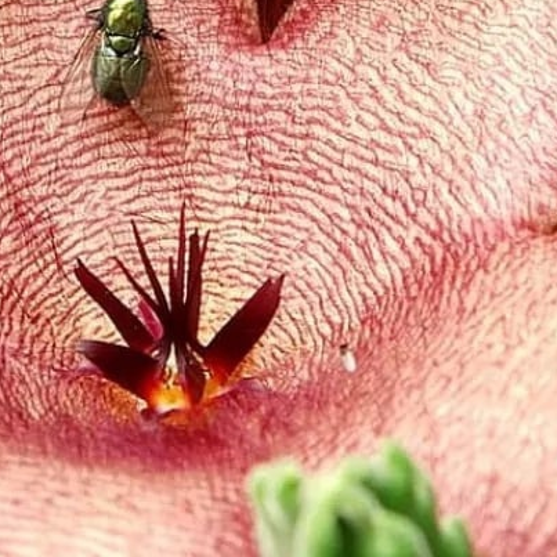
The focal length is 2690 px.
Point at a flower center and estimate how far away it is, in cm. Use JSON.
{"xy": [173, 329], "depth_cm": 16.0}
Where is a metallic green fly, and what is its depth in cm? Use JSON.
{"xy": [125, 50], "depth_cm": 17.4}
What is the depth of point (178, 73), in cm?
17.7
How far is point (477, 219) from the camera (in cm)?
16.2
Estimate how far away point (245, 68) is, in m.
0.177
